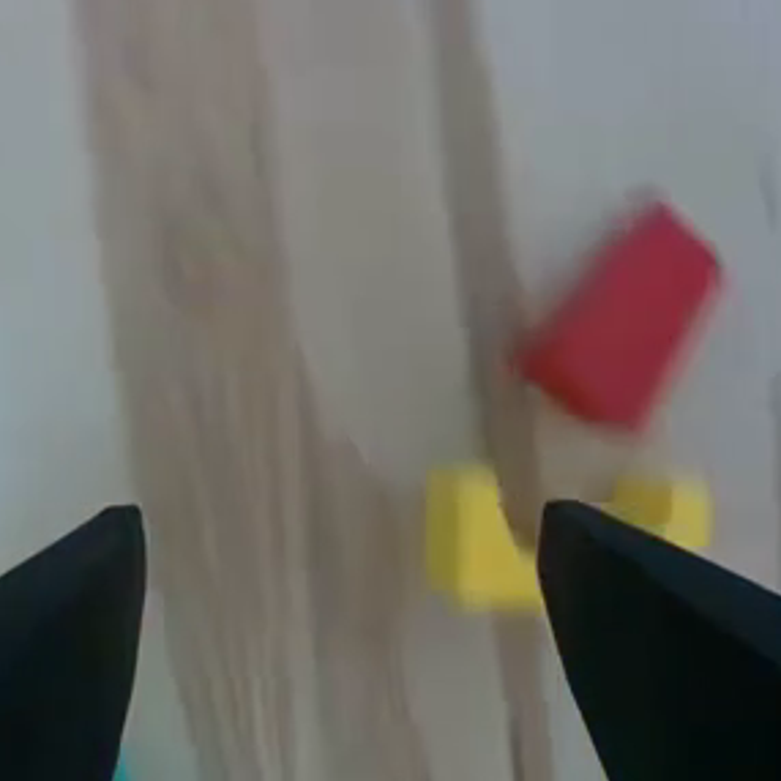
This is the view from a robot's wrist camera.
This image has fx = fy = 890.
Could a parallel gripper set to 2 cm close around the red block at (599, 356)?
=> No
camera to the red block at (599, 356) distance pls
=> 0.215 m
